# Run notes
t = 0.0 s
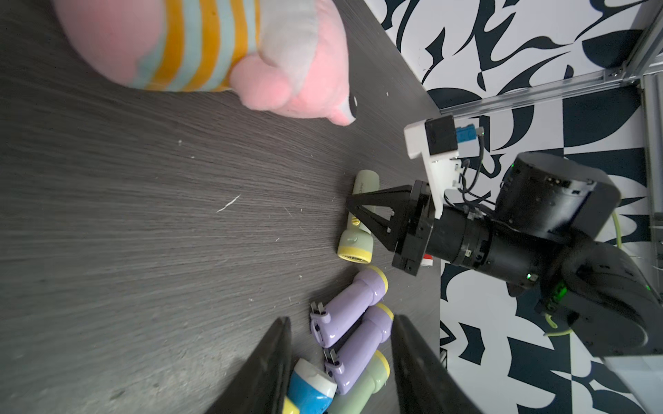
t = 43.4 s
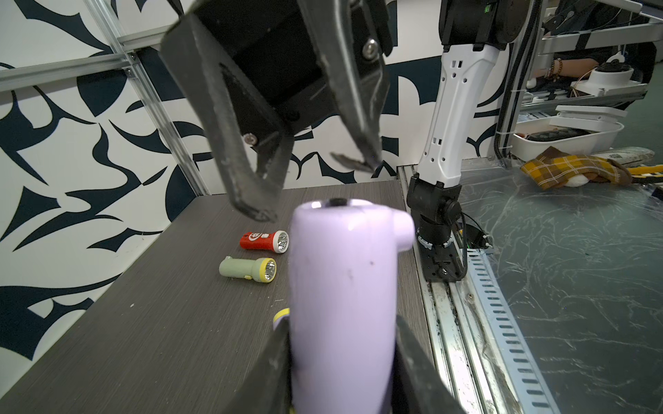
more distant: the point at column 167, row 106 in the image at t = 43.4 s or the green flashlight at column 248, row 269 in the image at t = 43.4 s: point at column 167, row 106 in the image at t = 43.4 s
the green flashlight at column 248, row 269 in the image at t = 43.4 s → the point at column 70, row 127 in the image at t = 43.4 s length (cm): 53.1
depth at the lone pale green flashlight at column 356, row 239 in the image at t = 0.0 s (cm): 29.9
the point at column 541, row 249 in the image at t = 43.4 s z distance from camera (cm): 44.3
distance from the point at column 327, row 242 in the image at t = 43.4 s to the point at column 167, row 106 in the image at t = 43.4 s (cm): 91.9
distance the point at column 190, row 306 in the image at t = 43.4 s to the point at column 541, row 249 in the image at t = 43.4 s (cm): 70.2
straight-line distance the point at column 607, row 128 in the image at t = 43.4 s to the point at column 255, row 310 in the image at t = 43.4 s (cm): 94.1
